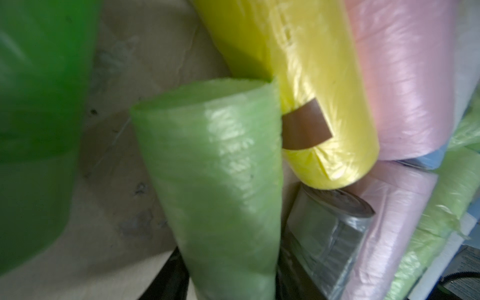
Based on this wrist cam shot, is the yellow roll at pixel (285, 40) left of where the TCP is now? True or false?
false
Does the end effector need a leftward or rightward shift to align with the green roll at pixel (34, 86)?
left
